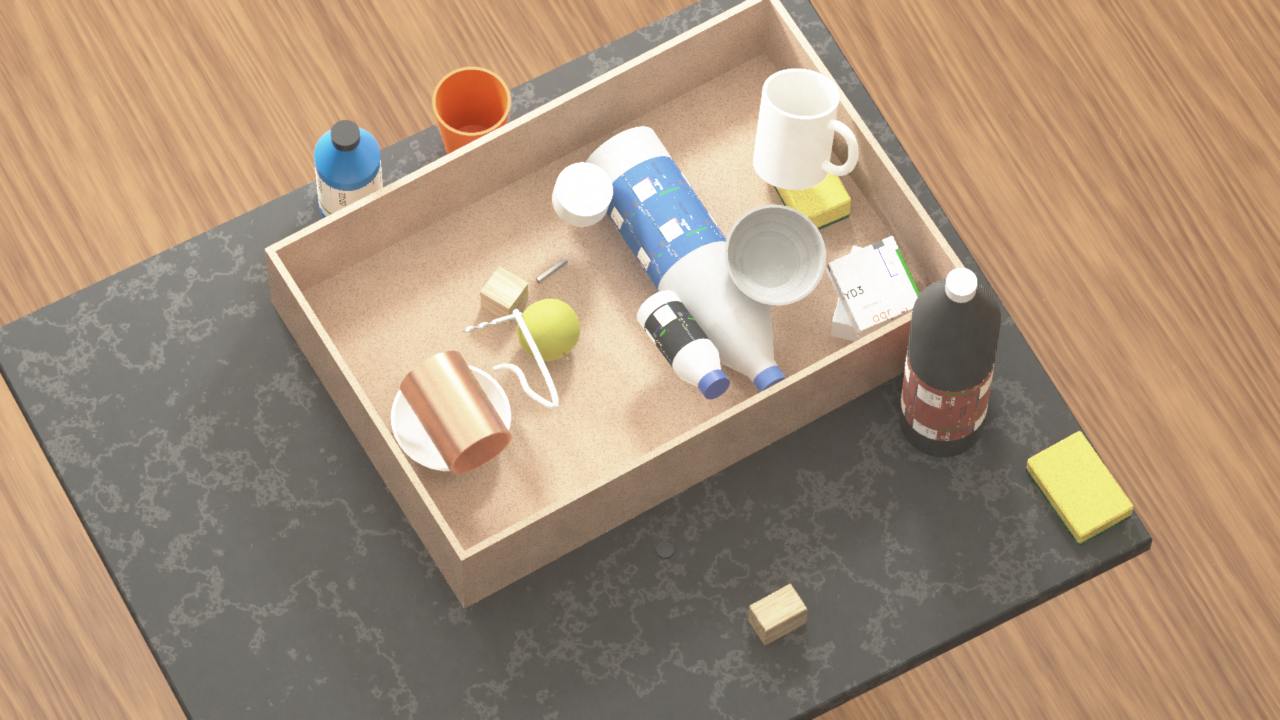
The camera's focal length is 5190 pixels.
| 3D dist the cube seen at <503, 293> to the mug seen at <455, 412> (m) | 0.20 |
| sensor-to-mug seen at <455, 412> distance (m) | 5.17 |
| lens-to-bowl seen at <775, 254> distance (m) | 5.29 |
| depth of the cap seen at <582, 194> (m) | 5.30 |
| nearest to cam (the point at <8, 73>|the point at <583, 104>) | point at <583, 104> |
| farther from camera (the point at <1103, 441> vs the cube seen at <503, 293>) | point at <1103, 441> |
| the point at <419, 617> distance to camera (m) | 5.20 |
| the point at <1197, 446> z distance from camera (m) | 6.17 |
